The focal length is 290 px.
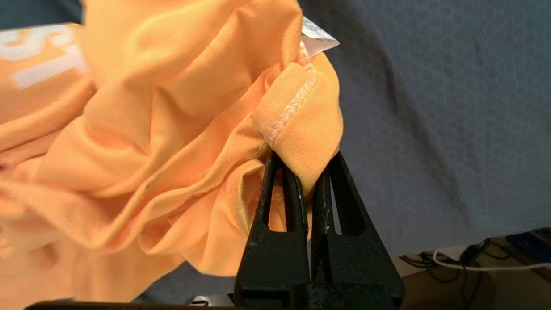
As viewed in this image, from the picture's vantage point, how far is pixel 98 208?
13.6 centimetres

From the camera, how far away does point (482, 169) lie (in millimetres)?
213

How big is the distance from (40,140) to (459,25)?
235 millimetres

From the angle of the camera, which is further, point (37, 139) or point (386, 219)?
point (386, 219)

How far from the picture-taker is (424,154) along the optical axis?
19.7 centimetres

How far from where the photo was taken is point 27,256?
0.155 metres

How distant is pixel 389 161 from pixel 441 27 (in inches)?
3.43

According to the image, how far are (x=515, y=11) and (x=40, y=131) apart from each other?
0.884 feet

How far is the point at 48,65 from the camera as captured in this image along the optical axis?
12.4 cm

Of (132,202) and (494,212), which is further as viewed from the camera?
(494,212)

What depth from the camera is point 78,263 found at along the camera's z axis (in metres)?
0.159

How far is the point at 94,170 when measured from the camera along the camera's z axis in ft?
0.414

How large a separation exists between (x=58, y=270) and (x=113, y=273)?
3.1 centimetres

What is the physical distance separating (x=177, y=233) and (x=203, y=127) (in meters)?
0.053

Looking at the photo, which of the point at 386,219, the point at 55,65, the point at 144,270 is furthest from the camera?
the point at 386,219

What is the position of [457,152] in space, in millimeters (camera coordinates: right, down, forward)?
(129, -1, 201)

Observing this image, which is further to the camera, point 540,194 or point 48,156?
point 540,194

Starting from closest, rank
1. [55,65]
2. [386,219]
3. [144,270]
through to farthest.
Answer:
[55,65] < [144,270] < [386,219]

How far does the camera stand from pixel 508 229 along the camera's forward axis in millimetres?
252

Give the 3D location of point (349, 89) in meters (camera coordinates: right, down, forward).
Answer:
(0.044, -0.040, 0.174)

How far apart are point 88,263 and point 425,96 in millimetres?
222

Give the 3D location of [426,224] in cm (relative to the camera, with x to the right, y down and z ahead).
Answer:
(12.0, 5.5, 22.8)

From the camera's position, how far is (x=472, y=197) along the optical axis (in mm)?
224
